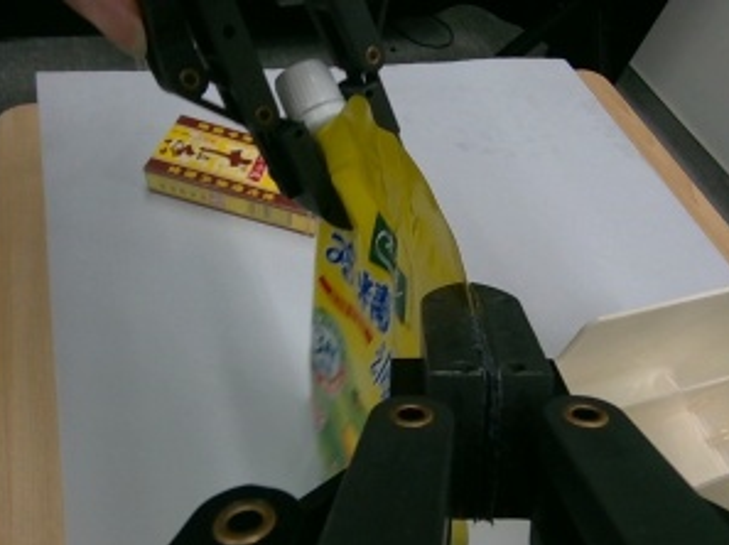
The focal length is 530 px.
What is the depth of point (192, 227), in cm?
36.2
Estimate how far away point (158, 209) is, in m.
0.364
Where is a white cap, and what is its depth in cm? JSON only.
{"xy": [305, 84], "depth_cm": 17.1}
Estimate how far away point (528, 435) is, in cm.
8.1
